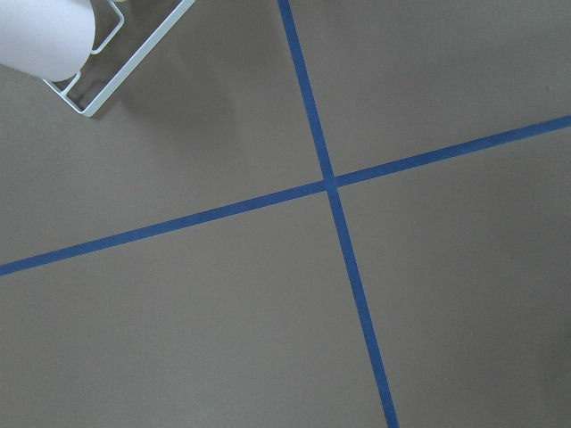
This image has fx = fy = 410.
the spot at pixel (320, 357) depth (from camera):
37.8 centimeters
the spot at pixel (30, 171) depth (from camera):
39.8 centimeters
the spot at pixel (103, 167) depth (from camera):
39.2 centimeters
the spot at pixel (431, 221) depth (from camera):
37.0 centimeters
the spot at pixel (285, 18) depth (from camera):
37.8 centimeters
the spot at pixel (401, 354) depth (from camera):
37.2 centimeters
